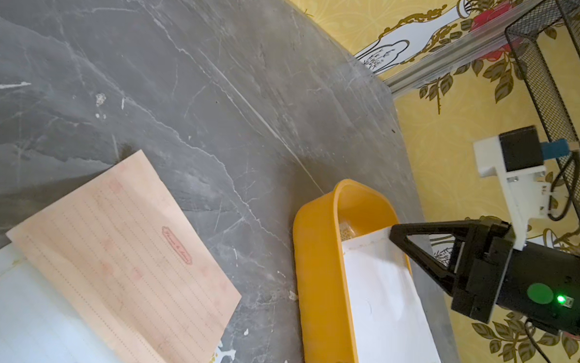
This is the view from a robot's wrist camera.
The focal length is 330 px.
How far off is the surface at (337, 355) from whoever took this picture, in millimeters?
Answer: The surface at (337, 355) sits about 265 millimeters away.
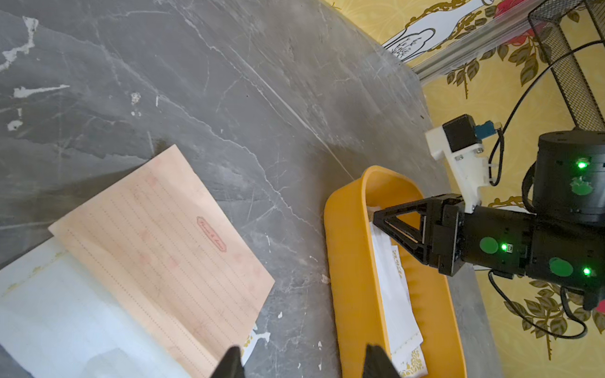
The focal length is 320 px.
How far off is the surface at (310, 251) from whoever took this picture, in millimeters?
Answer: The surface at (310, 251) sits about 323 millimeters away.
